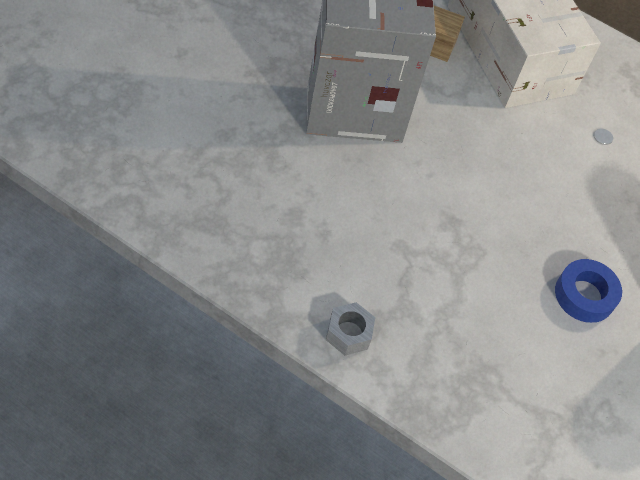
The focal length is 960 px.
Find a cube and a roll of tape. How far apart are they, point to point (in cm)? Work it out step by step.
Cube: at (445, 32), depth ≈ 103.4 cm
Roll of tape: at (581, 303), depth ≈ 89.1 cm
Offset across the image ≈ 30.1 cm
Depth offset = 103.4 − 89.1 = 14.3 cm
Straight-line distance = √(offset across the image² + depth offset²) = √(30.1² + 14.3²) = 33.3 cm
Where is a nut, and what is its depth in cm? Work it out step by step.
Position in the image: (356, 318)
Edges: (345, 355), (356, 302)
Size in pixels = √((356 − 345)² + (355 − 302)²) = 54 px
Physical size ≈ 4.8 cm
Distance from the camera = focal length × physical size / size in pixels = 960 × 4.8 / 54 = 85.3 cm
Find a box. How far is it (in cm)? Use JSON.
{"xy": [368, 67], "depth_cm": 89.8}
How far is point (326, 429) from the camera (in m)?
1.594
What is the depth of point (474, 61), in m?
1.068
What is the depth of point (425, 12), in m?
0.878
